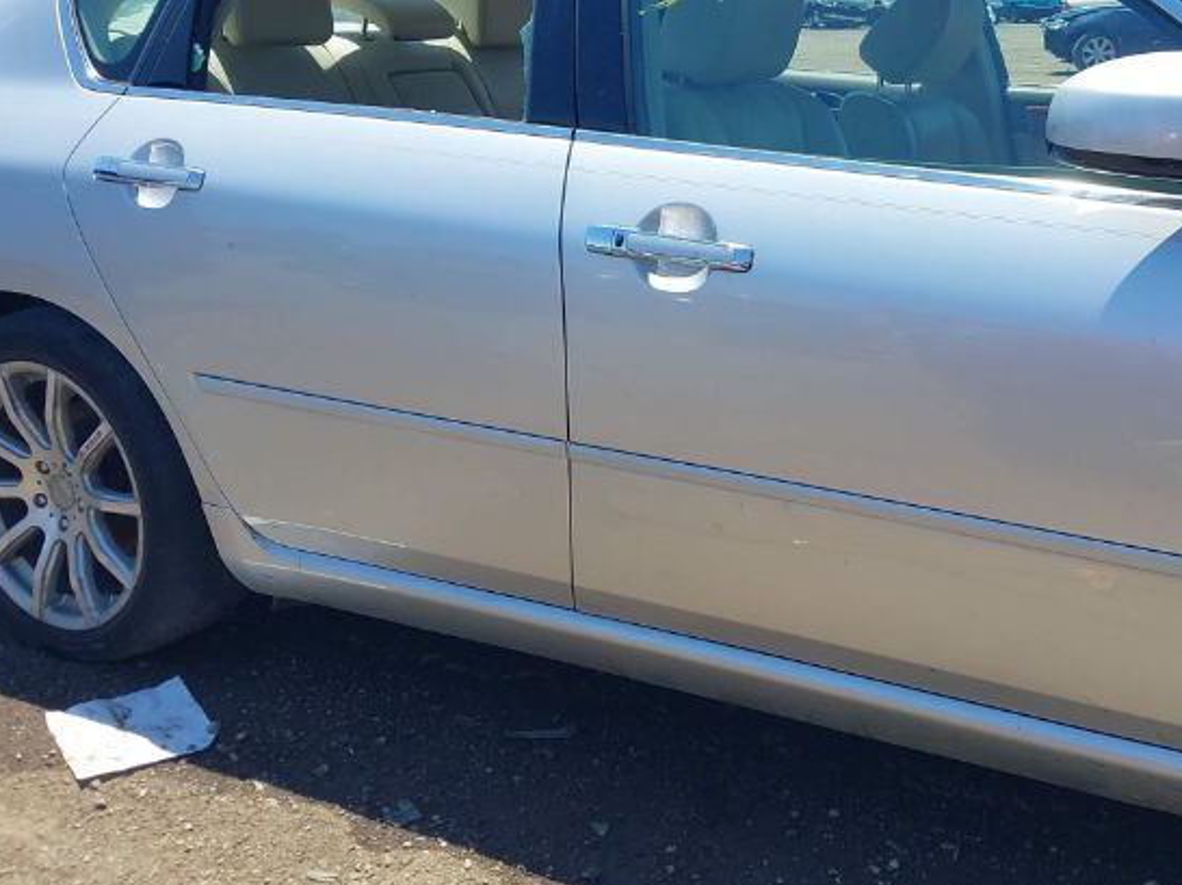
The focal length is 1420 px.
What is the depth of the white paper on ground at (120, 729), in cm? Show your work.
Edge pixels: (58, 750), (204, 711)
True span ≈ 30.1 cm
Span in the image = √((204 − 58)² + (750 − 711)²) = 151 px
Depth = focal length × true span ÷ span in the image = 1420 × 30.1 ÷ 151 = 283.1 cm
